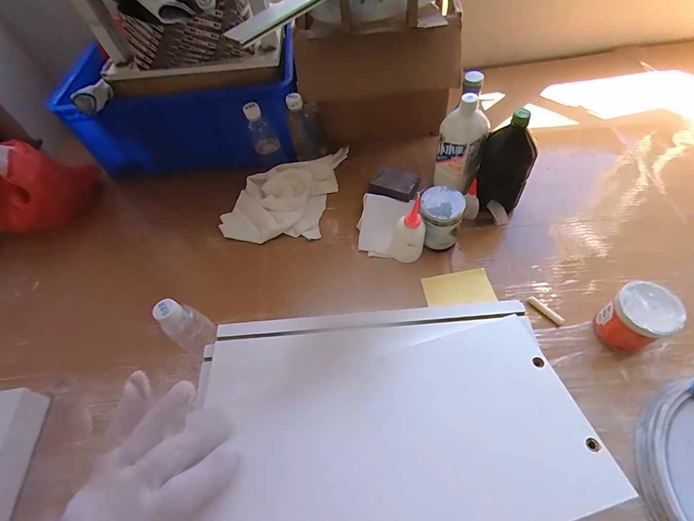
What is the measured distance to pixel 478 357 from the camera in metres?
0.307

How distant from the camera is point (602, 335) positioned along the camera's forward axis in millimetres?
591

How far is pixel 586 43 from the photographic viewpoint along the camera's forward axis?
1.120 metres

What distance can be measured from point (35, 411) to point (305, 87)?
766 mm

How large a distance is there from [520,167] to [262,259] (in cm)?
55.2

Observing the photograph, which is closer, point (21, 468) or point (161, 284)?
point (21, 468)

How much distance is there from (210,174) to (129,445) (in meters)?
0.954

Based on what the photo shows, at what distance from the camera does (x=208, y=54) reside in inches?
26.24

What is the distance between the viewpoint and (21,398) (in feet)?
1.932

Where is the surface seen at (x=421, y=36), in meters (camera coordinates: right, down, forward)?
(0.136, -0.412, 0.645)

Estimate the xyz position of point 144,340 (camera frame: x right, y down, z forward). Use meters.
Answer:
(-0.415, 0.163, 0.749)

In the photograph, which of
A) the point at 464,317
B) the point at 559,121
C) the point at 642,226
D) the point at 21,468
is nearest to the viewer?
the point at 464,317

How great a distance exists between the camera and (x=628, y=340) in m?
0.557

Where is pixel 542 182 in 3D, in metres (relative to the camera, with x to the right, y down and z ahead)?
(0.457, -0.181, 0.822)

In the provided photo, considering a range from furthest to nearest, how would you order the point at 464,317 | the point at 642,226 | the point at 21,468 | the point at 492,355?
the point at 642,226, the point at 21,468, the point at 464,317, the point at 492,355

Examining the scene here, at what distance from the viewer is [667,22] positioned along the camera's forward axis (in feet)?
3.476

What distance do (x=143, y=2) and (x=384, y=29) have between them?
417mm

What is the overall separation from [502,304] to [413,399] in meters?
0.126

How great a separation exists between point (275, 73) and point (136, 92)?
29.3 centimetres

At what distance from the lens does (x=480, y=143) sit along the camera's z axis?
2.227 feet

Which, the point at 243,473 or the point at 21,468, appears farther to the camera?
the point at 21,468

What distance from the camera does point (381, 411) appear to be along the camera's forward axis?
0.301 meters

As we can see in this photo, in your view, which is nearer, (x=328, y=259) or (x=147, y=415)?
(x=147, y=415)
